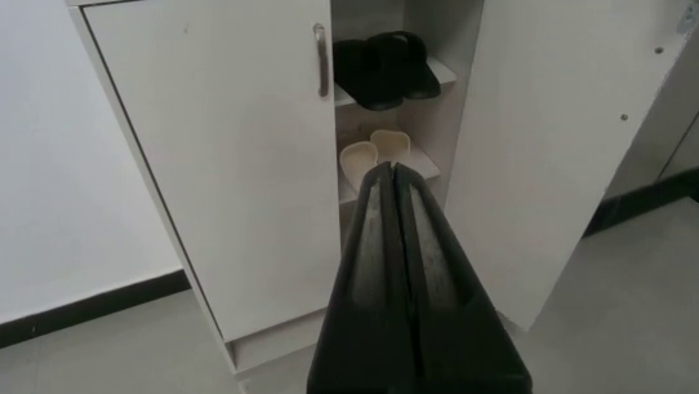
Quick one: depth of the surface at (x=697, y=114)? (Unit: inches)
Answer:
41.8 inches.
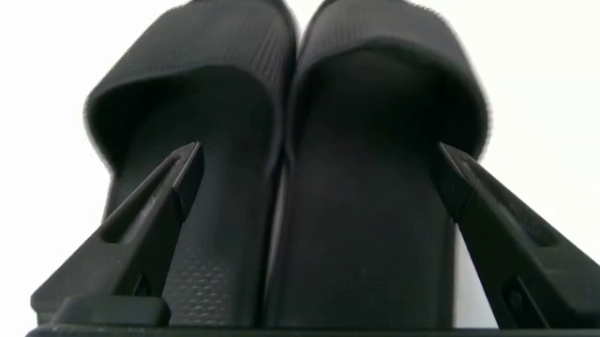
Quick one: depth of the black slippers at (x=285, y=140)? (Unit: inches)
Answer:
6.0 inches.
